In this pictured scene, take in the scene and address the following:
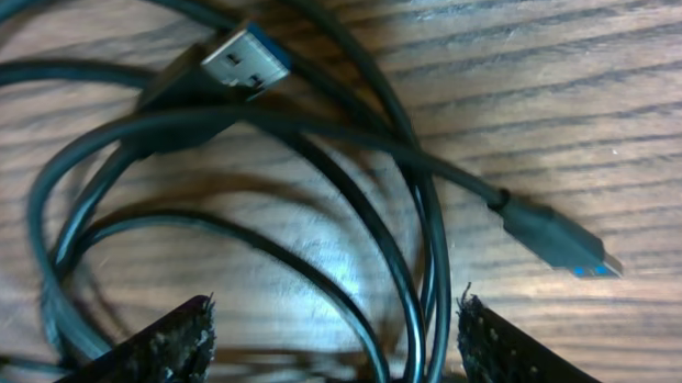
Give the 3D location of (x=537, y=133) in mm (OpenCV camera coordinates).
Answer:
(52, -15, 94)

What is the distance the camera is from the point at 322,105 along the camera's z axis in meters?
0.09

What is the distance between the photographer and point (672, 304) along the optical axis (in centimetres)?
11.9

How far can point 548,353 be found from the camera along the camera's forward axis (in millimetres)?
65

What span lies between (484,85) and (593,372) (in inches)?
4.79

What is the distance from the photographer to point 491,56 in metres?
0.09

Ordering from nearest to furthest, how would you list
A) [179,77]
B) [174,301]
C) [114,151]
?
[179,77] < [114,151] < [174,301]

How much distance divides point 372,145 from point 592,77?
0.06 metres

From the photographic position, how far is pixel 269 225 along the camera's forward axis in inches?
4.22

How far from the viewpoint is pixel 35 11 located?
0.272 feet

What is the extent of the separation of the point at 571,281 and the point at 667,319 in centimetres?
4.1

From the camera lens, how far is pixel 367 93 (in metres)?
0.09

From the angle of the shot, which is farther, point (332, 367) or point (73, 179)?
point (332, 367)

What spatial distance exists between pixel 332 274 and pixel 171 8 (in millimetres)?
85

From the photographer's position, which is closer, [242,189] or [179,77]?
[179,77]

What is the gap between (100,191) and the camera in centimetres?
10.1

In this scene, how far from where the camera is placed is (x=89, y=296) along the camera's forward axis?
120 millimetres

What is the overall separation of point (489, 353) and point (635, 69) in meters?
0.08

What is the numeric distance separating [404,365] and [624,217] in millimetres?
88

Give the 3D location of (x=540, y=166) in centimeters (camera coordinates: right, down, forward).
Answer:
(5.5, -0.7, 9.8)

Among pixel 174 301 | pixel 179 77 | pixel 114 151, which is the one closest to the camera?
pixel 179 77

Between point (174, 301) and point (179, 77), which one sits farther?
point (174, 301)

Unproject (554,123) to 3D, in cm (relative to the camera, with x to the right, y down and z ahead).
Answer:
(5.6, -1.8, 9.3)
